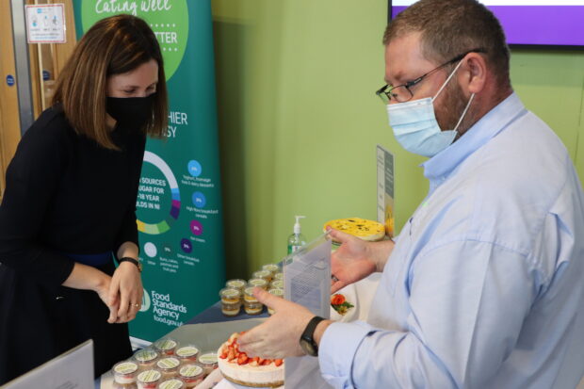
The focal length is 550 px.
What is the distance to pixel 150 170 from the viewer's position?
3162mm

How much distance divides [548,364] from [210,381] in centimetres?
89

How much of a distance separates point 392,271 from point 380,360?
21 cm

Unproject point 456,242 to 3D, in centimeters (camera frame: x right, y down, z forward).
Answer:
(27, 8, 90)

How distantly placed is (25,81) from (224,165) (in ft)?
5.89

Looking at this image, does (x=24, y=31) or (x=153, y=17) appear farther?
(x=24, y=31)

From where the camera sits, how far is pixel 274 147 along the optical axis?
3100mm

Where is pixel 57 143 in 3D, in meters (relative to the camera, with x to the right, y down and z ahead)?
(-0.70, -0.15, 1.65)

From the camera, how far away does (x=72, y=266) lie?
5.65 ft

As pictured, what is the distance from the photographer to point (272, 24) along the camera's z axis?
2.94 metres

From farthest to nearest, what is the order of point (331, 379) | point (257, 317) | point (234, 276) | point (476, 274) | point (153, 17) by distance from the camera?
point (234, 276) → point (153, 17) → point (257, 317) → point (331, 379) → point (476, 274)

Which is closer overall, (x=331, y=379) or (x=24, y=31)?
(x=331, y=379)

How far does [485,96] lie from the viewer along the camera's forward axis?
3.62ft

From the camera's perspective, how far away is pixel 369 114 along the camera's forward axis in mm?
2814

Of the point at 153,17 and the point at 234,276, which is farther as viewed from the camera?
the point at 234,276

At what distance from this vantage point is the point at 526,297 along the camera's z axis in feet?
2.97

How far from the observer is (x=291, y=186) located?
312cm

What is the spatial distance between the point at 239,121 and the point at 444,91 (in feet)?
6.95

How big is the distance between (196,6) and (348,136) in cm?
101

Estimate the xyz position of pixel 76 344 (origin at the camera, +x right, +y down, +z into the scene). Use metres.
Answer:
(-0.73, 0.51, 1.88)

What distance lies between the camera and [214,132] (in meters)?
2.94

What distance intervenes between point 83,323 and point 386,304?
3.85 feet

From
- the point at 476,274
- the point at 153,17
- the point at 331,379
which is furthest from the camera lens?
the point at 153,17
